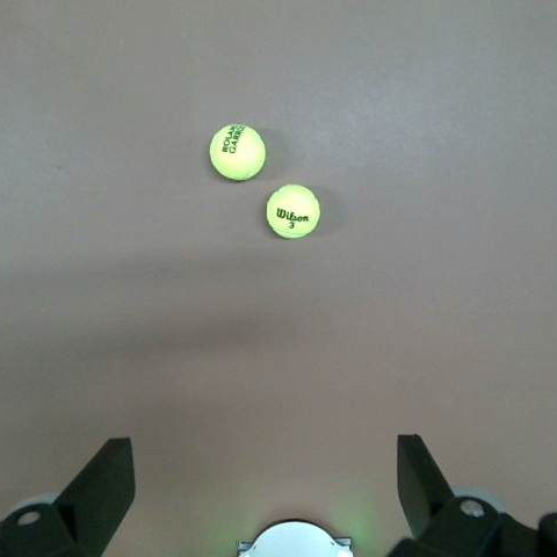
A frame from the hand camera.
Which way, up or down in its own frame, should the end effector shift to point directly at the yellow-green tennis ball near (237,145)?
up
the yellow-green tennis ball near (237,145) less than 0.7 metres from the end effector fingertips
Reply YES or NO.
YES
